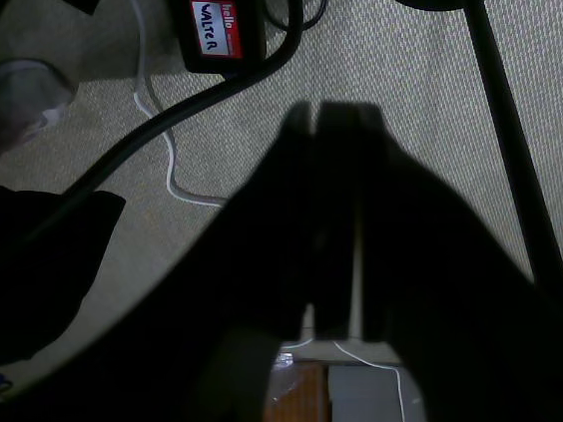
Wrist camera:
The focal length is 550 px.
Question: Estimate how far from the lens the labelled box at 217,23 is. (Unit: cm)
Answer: Roughly 62.7 cm from the viewpoint.

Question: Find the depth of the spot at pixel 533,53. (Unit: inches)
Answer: Looks like 28.3 in.

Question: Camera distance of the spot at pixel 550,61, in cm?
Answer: Around 72.6 cm.

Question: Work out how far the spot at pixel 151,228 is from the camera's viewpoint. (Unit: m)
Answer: Close to 1.106 m.

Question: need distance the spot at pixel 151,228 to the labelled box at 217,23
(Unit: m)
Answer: The distance is about 0.568 m.

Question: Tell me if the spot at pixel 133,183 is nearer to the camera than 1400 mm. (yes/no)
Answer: Yes

